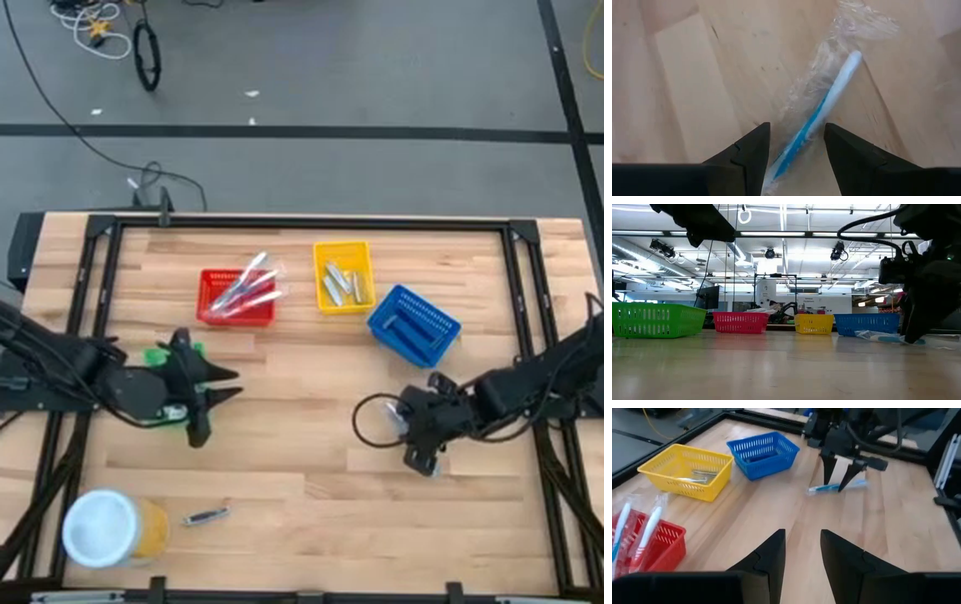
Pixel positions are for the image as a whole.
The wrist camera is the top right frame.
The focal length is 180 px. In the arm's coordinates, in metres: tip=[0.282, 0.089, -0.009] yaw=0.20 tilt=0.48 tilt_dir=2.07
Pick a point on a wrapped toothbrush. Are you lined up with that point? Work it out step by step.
Wrapped toothbrush: pixel (822, 111)
Where the gripper would land: (802, 129)
Offset right in the image ~ 0.012 m
Offset up in the image ~ 0.011 m
Image right, in the arm's axes = (cos(yaw), sin(yaw)) = (cos(0.20), sin(0.20)) = (0.980, 0.199)
Image up, in the arm's axes = (-sin(yaw), cos(yaw)) = (-0.199, 0.980)
Move = offset right * image right + offset up * image up = 0.012 * (0.980, 0.199) + 0.011 * (-0.199, 0.980) = (0.010, 0.013) m
Target = tip + move = (0.282, 0.089) + (0.010, 0.013) = (0.292, 0.102) m
Length of the move = sqrt(0.010**2 + 0.013**2) = 0.016 m
Lined up (within 0.02 m)? 0.016 < 0.02, so yes
